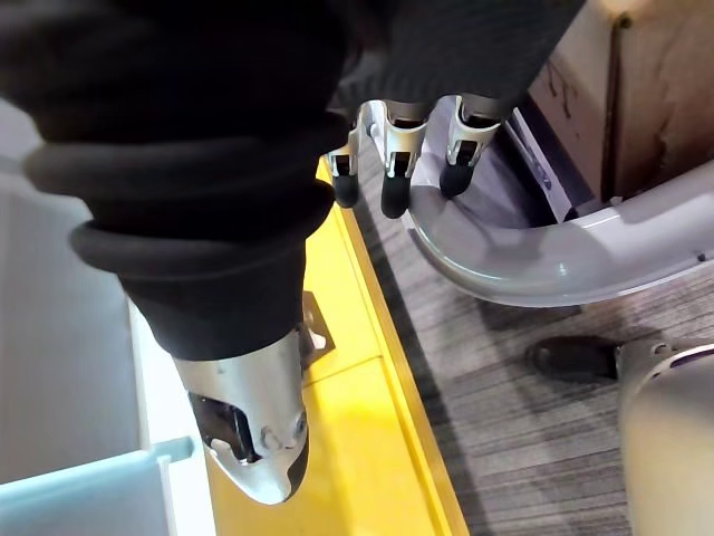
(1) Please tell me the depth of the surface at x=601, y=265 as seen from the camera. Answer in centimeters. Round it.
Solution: Looks like 11 cm.
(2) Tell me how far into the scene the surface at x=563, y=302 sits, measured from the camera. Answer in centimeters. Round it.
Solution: Looks like 12 cm.
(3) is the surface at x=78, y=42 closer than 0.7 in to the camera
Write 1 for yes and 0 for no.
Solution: 0
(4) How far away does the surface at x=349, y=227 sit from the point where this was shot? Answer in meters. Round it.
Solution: Somewhere near 0.58 m.
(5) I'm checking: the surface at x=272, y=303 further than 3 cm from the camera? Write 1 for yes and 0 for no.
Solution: 1
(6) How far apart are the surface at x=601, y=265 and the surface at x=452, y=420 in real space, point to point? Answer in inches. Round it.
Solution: The distance is about 22 in.
